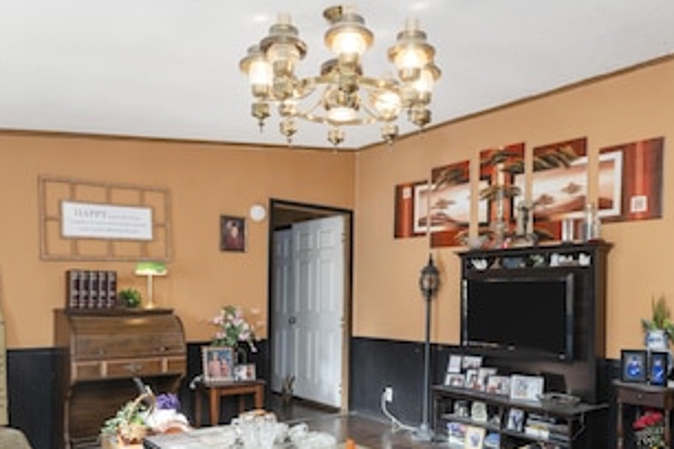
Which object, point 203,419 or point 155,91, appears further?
point 203,419

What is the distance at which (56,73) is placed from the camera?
3.53 meters

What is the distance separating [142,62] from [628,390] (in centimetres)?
338

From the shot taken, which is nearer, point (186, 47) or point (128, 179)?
point (186, 47)

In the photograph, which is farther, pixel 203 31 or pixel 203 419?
pixel 203 419

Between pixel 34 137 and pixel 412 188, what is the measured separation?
10.00 ft

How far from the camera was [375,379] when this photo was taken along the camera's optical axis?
5.42 meters

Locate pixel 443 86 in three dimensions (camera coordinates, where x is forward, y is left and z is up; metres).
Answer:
(4.12, -0.72, 0.89)

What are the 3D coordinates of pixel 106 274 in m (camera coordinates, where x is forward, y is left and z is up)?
(4.53, 1.75, -0.40)

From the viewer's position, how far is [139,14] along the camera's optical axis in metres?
2.92

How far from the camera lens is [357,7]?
2.88 m

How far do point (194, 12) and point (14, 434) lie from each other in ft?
7.56

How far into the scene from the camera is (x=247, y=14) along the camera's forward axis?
294cm

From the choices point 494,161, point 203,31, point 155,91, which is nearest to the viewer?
point 203,31

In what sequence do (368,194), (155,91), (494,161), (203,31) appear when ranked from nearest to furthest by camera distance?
(203,31)
(155,91)
(494,161)
(368,194)

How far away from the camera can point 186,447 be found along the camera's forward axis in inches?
106

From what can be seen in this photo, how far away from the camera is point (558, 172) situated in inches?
166

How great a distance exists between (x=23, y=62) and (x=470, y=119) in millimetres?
3173

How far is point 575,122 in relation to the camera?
415 cm

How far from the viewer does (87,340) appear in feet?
13.2

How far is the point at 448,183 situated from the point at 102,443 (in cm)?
330

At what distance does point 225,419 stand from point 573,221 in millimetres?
3156

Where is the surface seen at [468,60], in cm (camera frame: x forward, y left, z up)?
(364, -78, 94)
